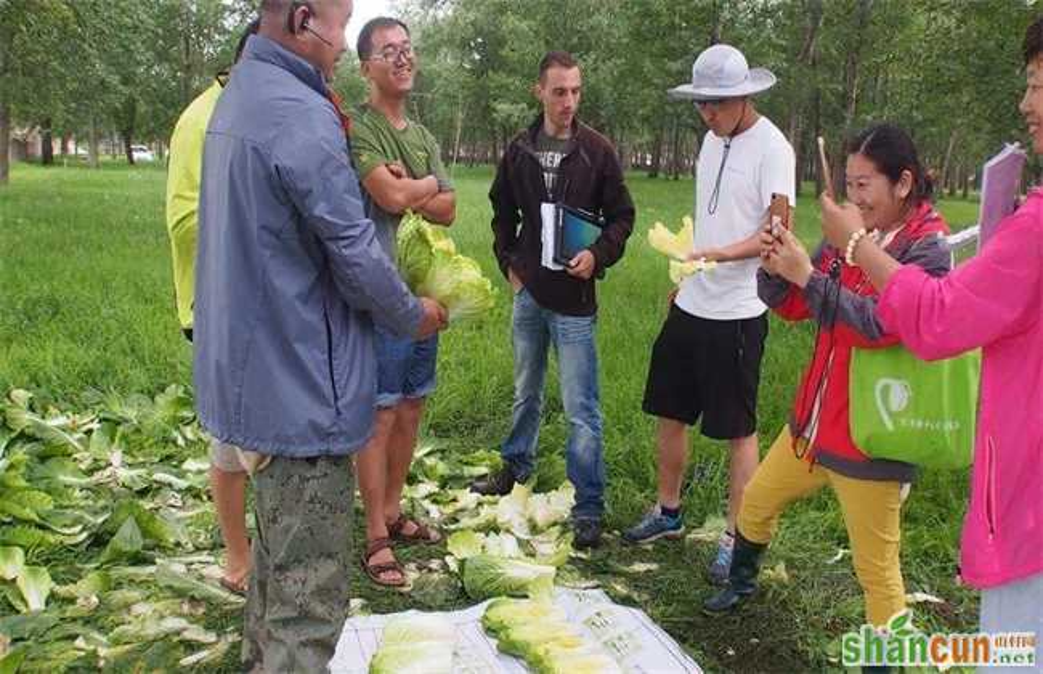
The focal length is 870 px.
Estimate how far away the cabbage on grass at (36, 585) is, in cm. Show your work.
Edges: (34, 565), (34, 611)
Real span ≈ 18.5 cm
Span in the image = 611 - 565 = 46 px
Depth = focal length · real span / span in the image = 870 · 18.5 / 46 = 349.9 cm
